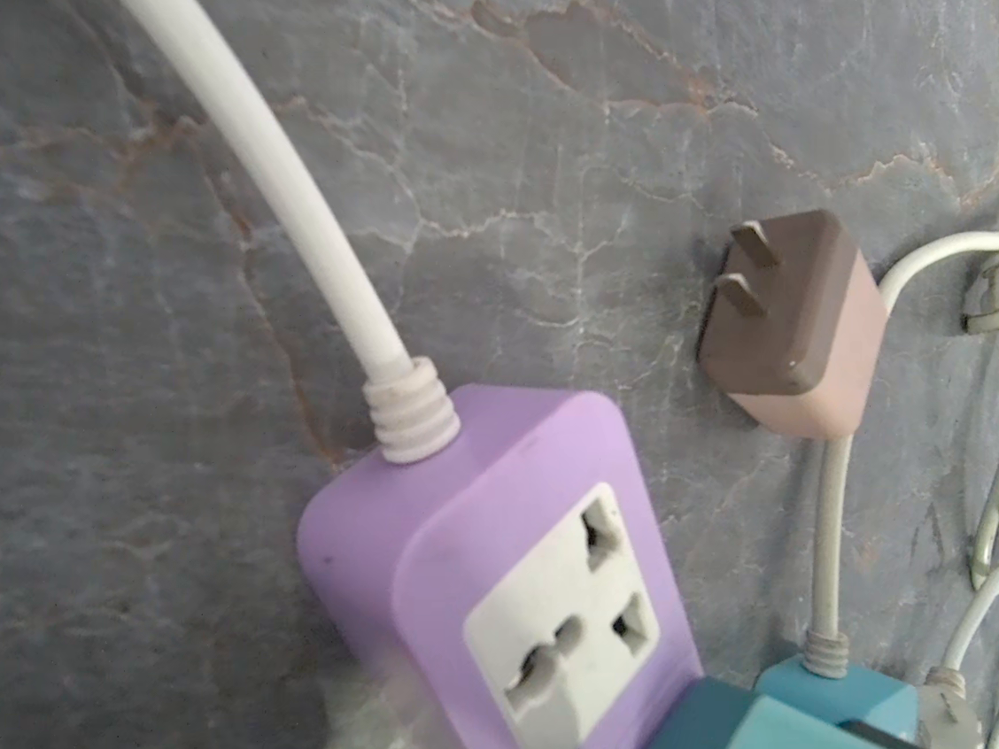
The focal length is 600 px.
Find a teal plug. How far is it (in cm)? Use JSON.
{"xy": [873, 698], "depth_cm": 18.2}
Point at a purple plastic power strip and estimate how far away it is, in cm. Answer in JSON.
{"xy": [413, 539], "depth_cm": 7.5}
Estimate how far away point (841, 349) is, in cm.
14.8
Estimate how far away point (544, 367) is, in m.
0.13
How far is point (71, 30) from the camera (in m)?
0.07
